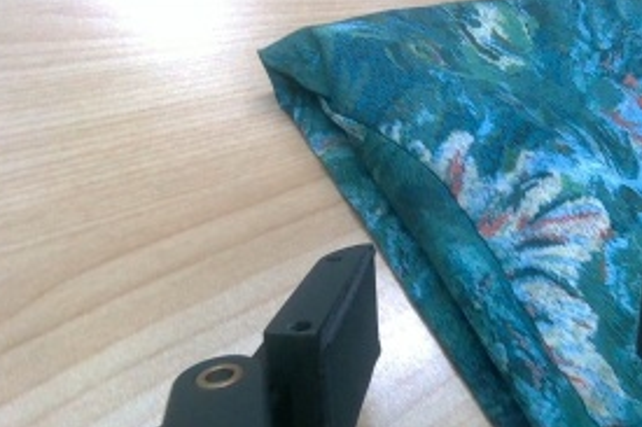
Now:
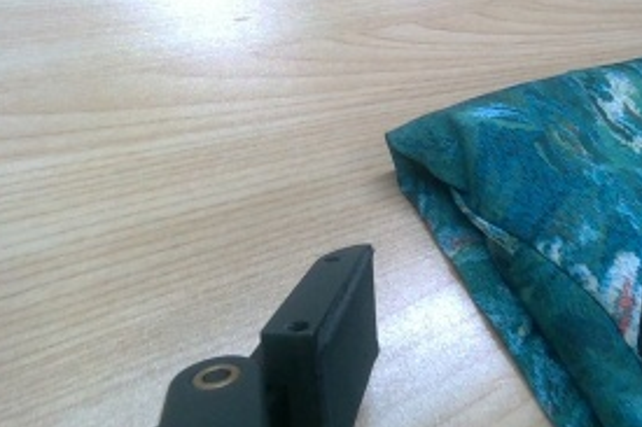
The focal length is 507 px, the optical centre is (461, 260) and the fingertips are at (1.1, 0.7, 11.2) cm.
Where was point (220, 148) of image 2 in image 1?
[113, 73]
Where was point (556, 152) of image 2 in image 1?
[406, 57]
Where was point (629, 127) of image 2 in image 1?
[496, 48]
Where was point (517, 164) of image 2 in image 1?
[366, 65]
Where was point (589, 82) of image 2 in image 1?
[459, 12]
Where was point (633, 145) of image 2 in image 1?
[499, 64]
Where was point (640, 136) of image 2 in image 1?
[507, 56]
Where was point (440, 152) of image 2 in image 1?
[304, 63]
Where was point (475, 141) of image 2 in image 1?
[331, 48]
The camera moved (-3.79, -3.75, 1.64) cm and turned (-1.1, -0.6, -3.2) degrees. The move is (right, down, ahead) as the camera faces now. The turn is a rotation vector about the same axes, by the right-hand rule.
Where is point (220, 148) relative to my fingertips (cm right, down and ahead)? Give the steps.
Same point in image 1: (113, 73)
Lens distortion: small
With the camera's turn undone = (113, 73) rotated by (1.1, 0.6, 3.2) degrees = (129, 44)
Disparity in y = 44 - 148 = -104 px
Pixels from centre = 44 - 260 = -216 px
Depth = (focal length * move down - pixels from centre * move ahead) / disparity = (507 * (-3.75) - (-216) * 1.64) / (-104) = (-1901.25 - (-354.24)) / (-104) = -1547.01 / (-104) = 14.9 cm
Right of the camera = (x - centre x) * depth / focal length = (220 - 461) * 14.9 / 507 = -7.1 cm
Down from the camera = (y - centre y) * depth / focal length = (148 - 260) * 14.9 / 507 = -3.3 cm
From the fingertips = (right, down, depth) - fingertips = (-7.1, -3.3, 14.9) - (1.1, 0.7, 11.2) = (-8.2, -4.0, 3.7) cm
Between the fingers? no
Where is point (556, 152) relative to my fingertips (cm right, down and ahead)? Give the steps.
Same point in image 1: (406, 57)
Lens distortion: small
With the camera's turn undone = (406, 57) rotated by (1.1, 0.6, 3.2) degrees = (423, 43)
Disparity in x = 423 - 556 = -133 px
Pixels from centre = 423 - 461 = -38 px
Depth = (focal length * move right - pixels from centre * move ahead) / disparity = (507 * (-3.79) - (-38) * 1.64) / (-133) = (-1921.53 - (-62.32)) / (-133) = -1859.21 / (-133) = 14.0 cm
Right of the camera = (x - centre x) * depth / focal length = (556 - 461) * 14.0 / 507 = 2.6 cm
Down from the camera = (y - centre y) * depth / focal length = (152 - 260) * 14.0 / 507 = -3.0 cm
From the fingertips = (right, down, depth) - fingertips = (2.6, -3.0, 14.0) - (1.1, 0.7, 11.2) = (1.5, -3.7, 2.8) cm
Between the fingers? no
